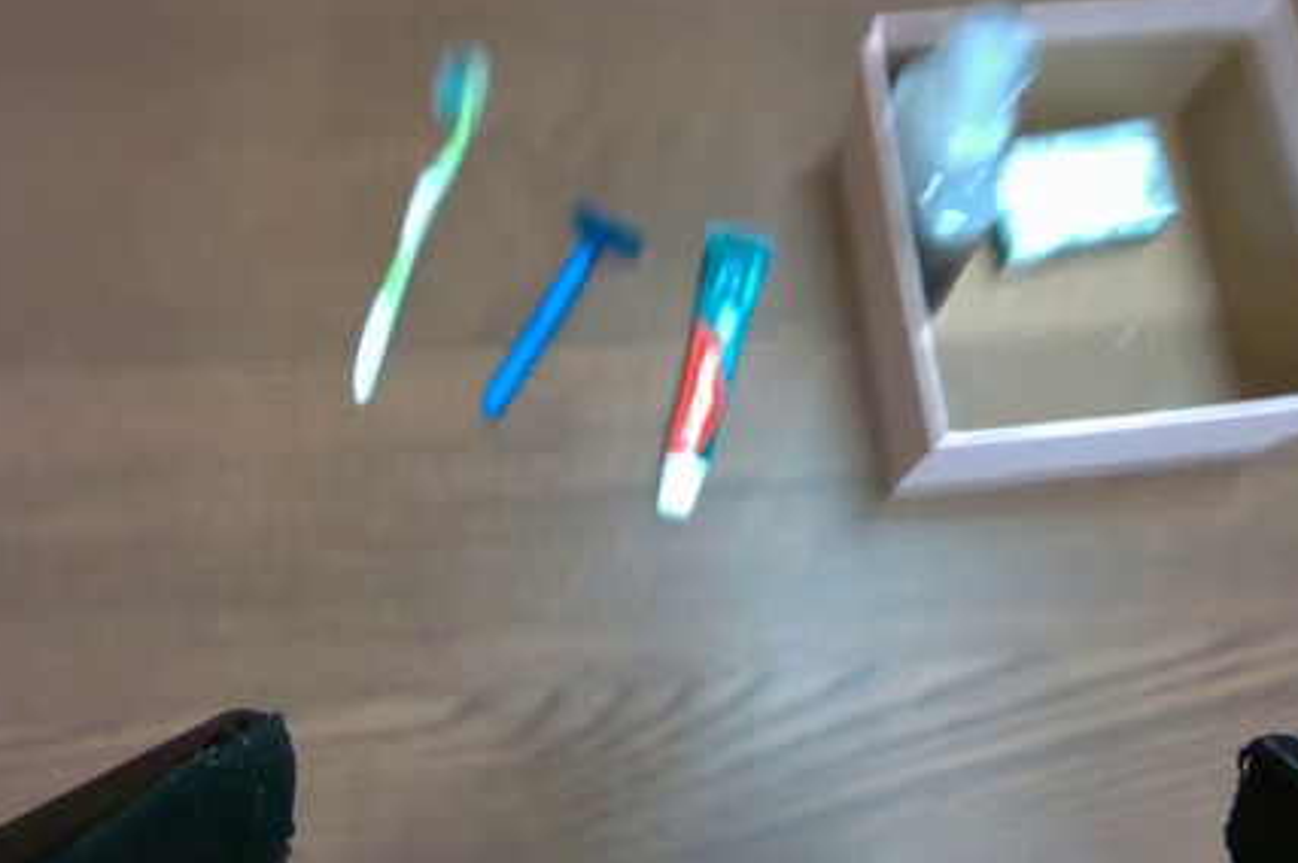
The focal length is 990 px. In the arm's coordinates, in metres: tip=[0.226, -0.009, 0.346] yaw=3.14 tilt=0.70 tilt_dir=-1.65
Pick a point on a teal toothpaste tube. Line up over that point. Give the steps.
Teal toothpaste tube: at (737, 250)
Where the gripper would land: (702, 690)
Error right in the picture: about 0.013 m
Error up in the picture: about 0.209 m
Picture right, in the arm's axes = (cos(yaw), sin(yaw)) = (cos(3.14), sin(3.14)) = (-1.000, 0.002)
Picture up, in the arm's axes = (-sin(yaw), cos(yaw)) = (-0.002, -1.000)
Move = error right * picture right + error up * picture up = 0.013 * (-1.000, 0.002) + 0.209 * (-0.002, -1.000) = (-0.013, -0.209) m
New position = tip + move = (0.226, -0.009) + (-0.013, -0.209) = (0.213, -0.218) m
Distance to move = sqrt((-0.013)^2 + (-0.209)^2) = 0.209 m
Lined up already (within 0.02 m)? 0.209 >= 0.02, so no
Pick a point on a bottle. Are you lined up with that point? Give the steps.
Bottle: at (959, 86)
Where the gripper would land: (702, 690)
Error right in the picture: about 0.085 m
Error up in the picture: about 0.210 m
Picture right, in the arm's axes = (cos(yaw), sin(yaw)) = (cos(3.14), sin(3.14)) = (-1.000, 0.002)
Picture up, in the arm's axes = (-sin(yaw), cos(yaw)) = (-0.002, -1.000)
Move = error right * picture right + error up * picture up = 0.085 * (-1.000, 0.002) + 0.210 * (-0.002, -1.000) = (-0.085, -0.210) m
New position = tip + move = (0.226, -0.009) + (-0.085, -0.210) = (0.141, -0.219) m
Distance to move = sqrt((-0.085)^2 + (-0.210)^2) = 0.227 m
Lined up (within 0.02 m)? 0.227 >= 0.02, so no
